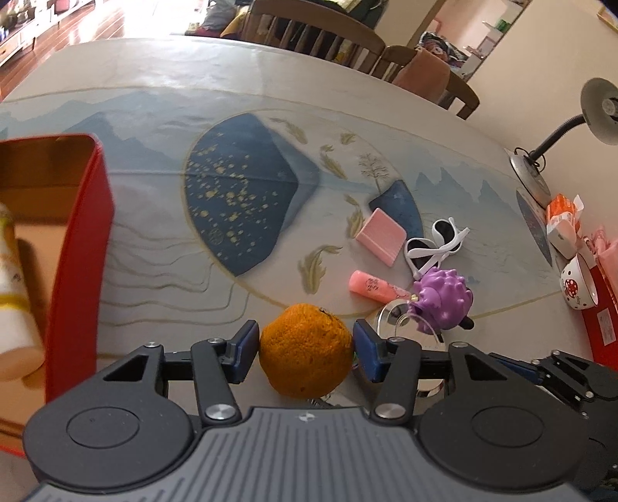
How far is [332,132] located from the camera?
1.051 feet

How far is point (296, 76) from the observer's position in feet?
1.20

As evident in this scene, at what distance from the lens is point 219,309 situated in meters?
0.18

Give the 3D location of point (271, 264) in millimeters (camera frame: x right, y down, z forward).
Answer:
(-24, 5, 209)

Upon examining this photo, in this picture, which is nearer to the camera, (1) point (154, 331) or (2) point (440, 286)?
(1) point (154, 331)

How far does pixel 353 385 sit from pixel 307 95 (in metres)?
0.35

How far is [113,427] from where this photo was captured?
1.85 inches

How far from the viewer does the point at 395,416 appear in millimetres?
57

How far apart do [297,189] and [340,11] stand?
1805mm

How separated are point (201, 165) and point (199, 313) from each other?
0.427 feet

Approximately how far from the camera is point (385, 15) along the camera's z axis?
1384 millimetres

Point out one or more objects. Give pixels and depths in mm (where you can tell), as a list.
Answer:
- red open box (80, 251): 119 mm
- orange (304, 359): 127 mm
- pink tube (370, 288): 213 mm
- mushroom-print mug (577, 285)
- desk lamp (541, 154): 553 mm

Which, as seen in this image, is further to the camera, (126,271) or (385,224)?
(385,224)

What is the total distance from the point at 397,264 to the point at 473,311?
0.354 feet

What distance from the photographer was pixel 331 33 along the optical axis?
738 mm

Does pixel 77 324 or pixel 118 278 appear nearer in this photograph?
pixel 77 324

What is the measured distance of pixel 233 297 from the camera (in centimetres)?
18.7

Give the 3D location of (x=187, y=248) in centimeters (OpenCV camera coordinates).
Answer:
(-8.2, -0.6, 19.1)
